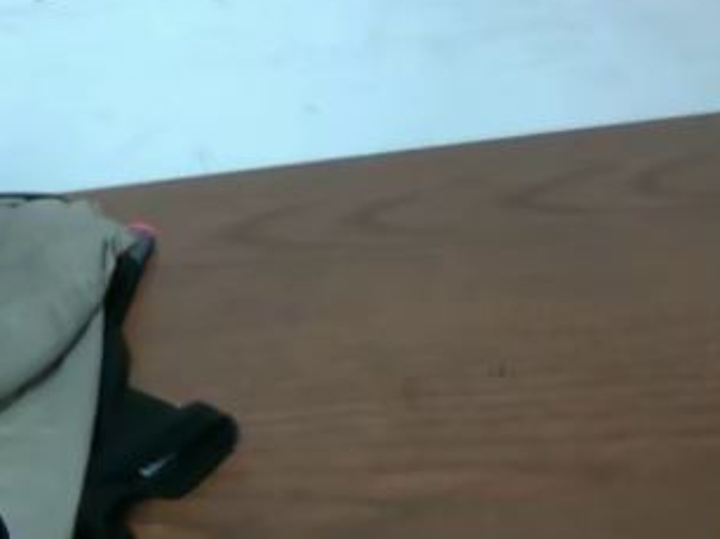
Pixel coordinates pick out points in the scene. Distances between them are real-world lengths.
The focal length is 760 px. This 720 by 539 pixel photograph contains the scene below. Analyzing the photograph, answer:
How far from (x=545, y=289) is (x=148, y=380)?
22.8 cm

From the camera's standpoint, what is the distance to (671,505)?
1.023 feet

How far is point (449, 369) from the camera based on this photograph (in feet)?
1.29

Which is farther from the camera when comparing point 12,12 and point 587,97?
point 587,97

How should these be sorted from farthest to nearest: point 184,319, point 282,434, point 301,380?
point 184,319 → point 301,380 → point 282,434

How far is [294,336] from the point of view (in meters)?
0.43

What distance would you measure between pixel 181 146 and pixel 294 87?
9.9 centimetres

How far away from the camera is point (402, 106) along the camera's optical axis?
598 mm

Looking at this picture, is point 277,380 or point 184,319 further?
point 184,319

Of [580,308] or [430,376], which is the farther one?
[580,308]

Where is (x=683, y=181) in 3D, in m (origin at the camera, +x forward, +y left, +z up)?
(0.538, -0.231, 0.063)

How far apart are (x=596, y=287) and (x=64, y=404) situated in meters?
0.29

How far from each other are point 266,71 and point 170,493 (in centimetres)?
34.2

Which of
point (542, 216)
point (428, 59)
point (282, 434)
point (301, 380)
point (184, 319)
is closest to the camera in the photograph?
point (282, 434)

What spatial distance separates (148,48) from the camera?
55.2 cm

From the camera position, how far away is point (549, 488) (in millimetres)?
324

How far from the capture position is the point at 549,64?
23.37 inches

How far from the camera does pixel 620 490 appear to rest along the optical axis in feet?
1.05

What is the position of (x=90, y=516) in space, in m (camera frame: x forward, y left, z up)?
(0.302, 0.107, -0.098)

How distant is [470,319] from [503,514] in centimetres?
13.4

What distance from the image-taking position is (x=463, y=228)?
1.672 ft

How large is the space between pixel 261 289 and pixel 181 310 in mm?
49

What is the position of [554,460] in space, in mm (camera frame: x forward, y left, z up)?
(336, -87, -85)
